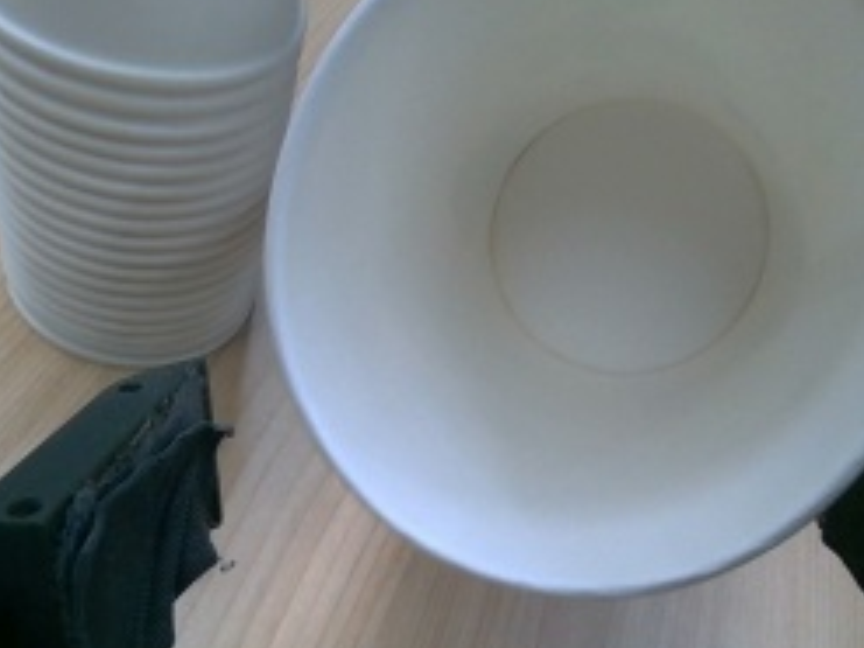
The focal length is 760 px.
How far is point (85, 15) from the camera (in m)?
0.140
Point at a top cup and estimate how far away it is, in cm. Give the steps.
Position in the image: (148, 26)
Edge pixels: (12, 26), (295, 26)
Size in the image = 295 - 12 = 283 px
Actual size: about 5.4 cm
Distance = focal length * actual size / size in the image = 760 * 5.4 / 283 = 14.5 cm
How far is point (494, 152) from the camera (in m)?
0.115
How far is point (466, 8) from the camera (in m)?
0.091
